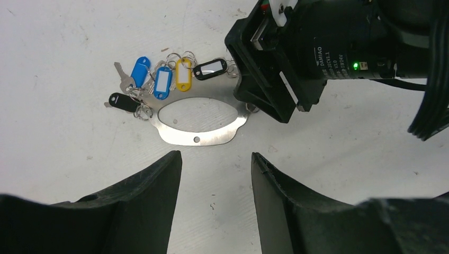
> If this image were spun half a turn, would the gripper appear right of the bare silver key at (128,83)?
no
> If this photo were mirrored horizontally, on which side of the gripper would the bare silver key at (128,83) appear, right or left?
right
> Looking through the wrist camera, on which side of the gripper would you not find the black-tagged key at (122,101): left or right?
right
